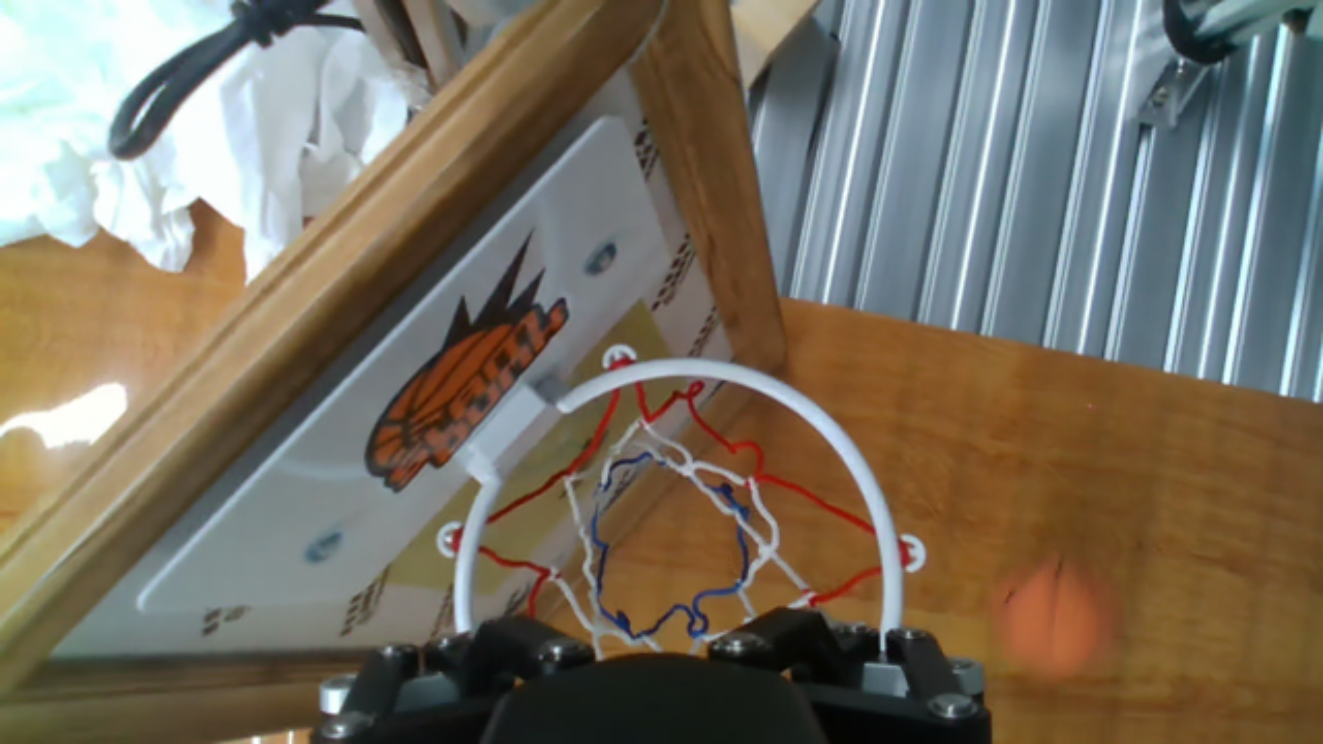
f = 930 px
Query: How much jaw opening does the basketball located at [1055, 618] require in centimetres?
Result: ~6.6 centimetres
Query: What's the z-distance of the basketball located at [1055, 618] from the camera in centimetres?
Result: ~55.6 centimetres
